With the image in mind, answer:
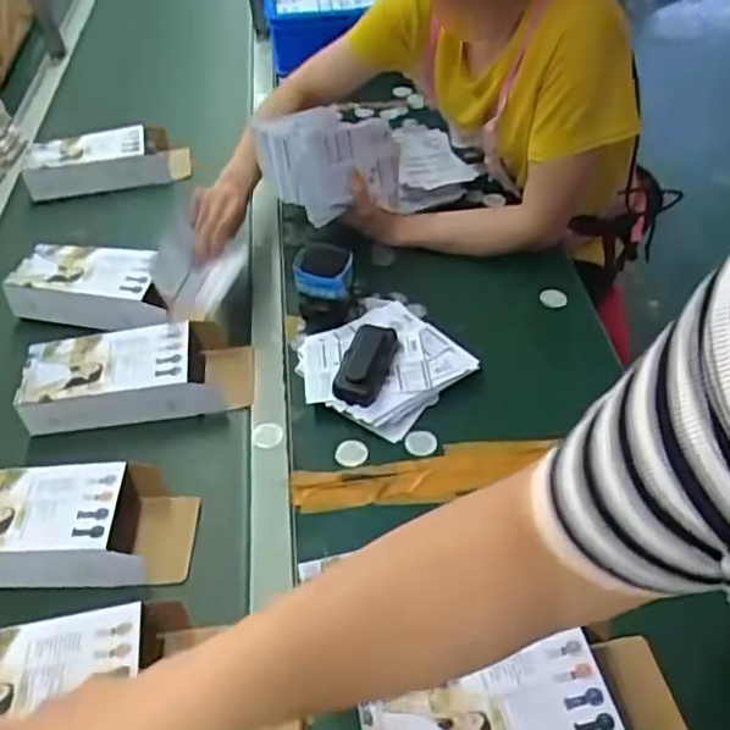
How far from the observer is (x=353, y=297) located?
955 millimetres

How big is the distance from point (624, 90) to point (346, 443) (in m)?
0.548

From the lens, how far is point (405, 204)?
3.646 ft

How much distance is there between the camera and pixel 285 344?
0.895 metres

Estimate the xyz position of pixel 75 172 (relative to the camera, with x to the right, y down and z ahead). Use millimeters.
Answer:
(-468, -310, 1156)

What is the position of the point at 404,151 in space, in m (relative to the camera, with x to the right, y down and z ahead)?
(0.061, -0.328, 1.104)

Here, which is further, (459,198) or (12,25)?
(12,25)

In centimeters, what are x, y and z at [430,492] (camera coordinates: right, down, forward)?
(6.9, 13.4, 75.4)

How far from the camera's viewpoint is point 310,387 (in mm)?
844

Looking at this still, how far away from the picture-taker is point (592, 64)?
2.659ft

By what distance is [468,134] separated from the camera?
112.2 centimetres

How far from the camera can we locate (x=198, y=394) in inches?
32.26

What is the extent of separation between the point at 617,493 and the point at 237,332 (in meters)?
0.630

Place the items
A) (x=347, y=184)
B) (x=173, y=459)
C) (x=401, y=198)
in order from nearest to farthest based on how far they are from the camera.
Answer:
(x=173, y=459), (x=347, y=184), (x=401, y=198)

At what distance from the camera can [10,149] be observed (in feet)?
4.204

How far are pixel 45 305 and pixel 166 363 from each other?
24.6 cm

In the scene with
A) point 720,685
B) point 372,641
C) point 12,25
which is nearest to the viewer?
point 372,641

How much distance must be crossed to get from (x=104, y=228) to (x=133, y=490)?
0.561 meters

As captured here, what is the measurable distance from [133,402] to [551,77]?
0.605 m

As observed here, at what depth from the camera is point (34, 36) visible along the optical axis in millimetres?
1636

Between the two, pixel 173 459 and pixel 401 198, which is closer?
pixel 173 459

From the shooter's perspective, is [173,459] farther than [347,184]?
No

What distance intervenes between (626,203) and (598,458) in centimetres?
82.8
